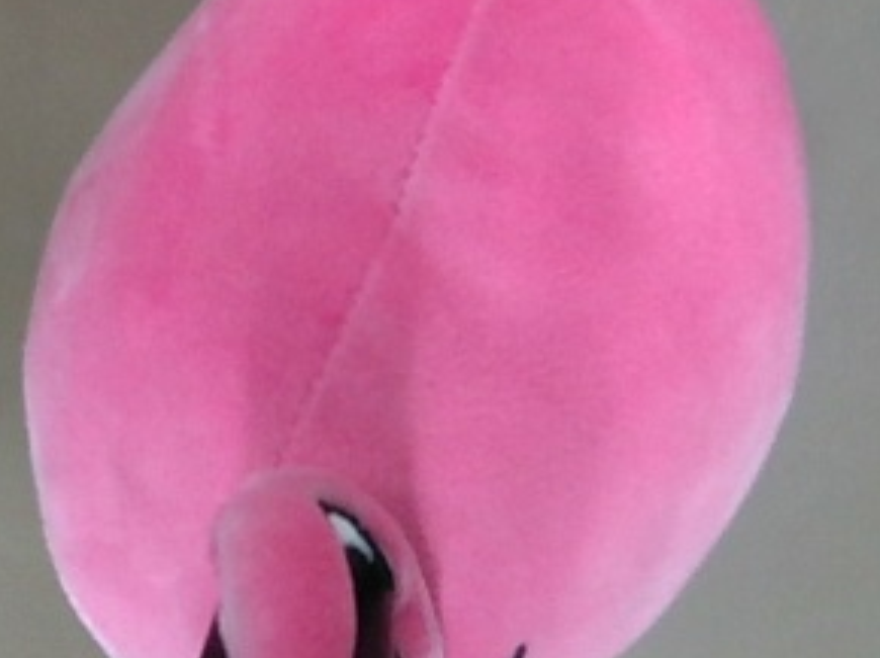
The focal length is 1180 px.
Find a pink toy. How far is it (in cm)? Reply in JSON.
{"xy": [426, 250], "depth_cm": 17.5}
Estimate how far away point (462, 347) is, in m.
0.17
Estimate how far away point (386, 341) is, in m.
0.17
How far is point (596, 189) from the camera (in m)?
0.18
